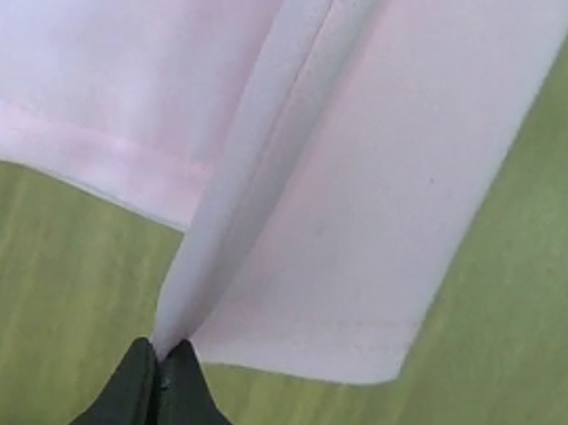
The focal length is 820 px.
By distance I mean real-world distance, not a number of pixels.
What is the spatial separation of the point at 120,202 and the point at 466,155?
0.088 m

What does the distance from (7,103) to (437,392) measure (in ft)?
0.458

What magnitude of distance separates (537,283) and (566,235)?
15 mm

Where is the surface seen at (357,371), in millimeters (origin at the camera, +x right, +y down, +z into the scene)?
(20, 44, 226)

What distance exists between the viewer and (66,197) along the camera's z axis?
0.712 feet

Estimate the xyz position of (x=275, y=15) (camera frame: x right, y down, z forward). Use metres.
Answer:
(-0.002, -0.044, 0.188)

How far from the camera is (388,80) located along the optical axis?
0.623ft

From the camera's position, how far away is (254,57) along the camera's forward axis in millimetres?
197

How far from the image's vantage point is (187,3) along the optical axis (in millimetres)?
194

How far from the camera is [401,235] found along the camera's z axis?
20.8 centimetres

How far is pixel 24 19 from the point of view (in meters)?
0.199

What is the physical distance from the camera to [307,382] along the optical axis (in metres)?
0.233

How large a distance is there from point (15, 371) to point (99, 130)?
0.278ft

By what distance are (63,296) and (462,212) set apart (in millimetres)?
111

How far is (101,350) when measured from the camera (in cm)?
23.6

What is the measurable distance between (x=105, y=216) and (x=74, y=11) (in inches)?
2.14

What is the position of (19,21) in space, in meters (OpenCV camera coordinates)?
(-0.065, -0.047, 0.199)

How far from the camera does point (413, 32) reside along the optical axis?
7.34 inches
